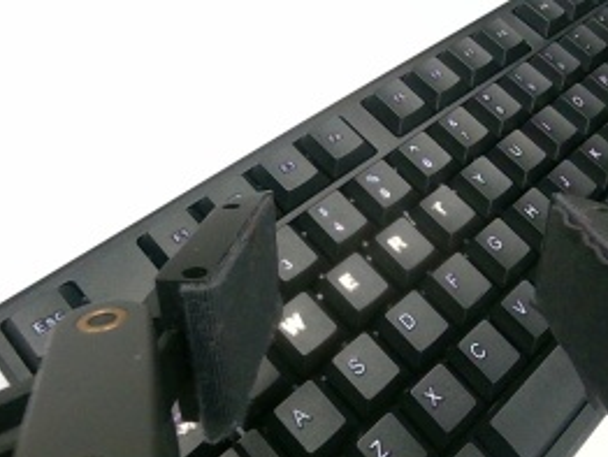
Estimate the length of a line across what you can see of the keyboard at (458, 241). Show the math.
Physical size ≈ 13.1 cm
Endpoints: (366, 87), (579, 443)
Size in pixels = sqrt((579 - 366)^2 + (443 - 87)^2) = 415 px
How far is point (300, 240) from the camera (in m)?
0.142
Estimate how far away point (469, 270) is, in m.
0.146
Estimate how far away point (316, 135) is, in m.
0.158
